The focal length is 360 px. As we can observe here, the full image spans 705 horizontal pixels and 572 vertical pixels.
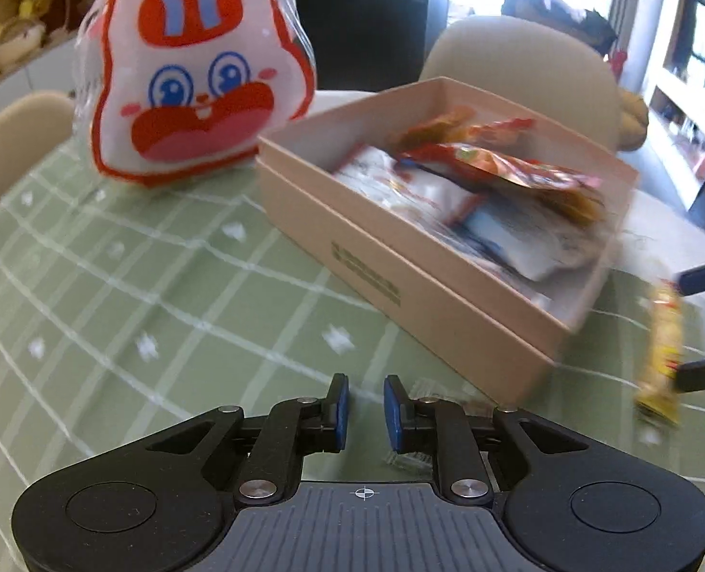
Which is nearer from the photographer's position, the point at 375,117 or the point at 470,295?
the point at 470,295

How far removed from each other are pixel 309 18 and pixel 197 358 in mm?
2118

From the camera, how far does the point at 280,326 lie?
18.9cm

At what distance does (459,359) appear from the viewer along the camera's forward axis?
0.164 m

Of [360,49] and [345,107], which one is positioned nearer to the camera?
[345,107]

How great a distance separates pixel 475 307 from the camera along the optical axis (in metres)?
0.137

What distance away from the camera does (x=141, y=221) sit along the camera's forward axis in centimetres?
25.1

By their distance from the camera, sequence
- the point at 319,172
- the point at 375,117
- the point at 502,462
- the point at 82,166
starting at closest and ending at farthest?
the point at 502,462 → the point at 319,172 → the point at 375,117 → the point at 82,166

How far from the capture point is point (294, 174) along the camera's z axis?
0.606 feet

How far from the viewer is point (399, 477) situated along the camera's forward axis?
13.8 cm

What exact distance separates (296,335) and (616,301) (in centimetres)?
20.9

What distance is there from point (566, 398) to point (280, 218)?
200 millimetres

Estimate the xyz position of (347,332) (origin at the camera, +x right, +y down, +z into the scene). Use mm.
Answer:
(-2, 24, 185)

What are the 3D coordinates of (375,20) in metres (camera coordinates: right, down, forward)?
(0.109, -1.395, 1.498)

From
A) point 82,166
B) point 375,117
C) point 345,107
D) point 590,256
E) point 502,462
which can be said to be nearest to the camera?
point 502,462

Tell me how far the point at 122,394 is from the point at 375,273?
15.2cm

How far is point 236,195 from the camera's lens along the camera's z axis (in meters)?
0.263

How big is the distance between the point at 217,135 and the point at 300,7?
195.8cm

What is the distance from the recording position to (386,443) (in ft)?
0.488

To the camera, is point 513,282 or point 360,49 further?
point 360,49

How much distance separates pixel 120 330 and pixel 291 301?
0.112m

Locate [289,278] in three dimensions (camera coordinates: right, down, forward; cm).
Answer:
(-3.7, -0.5, 20.8)

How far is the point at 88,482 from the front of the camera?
51mm
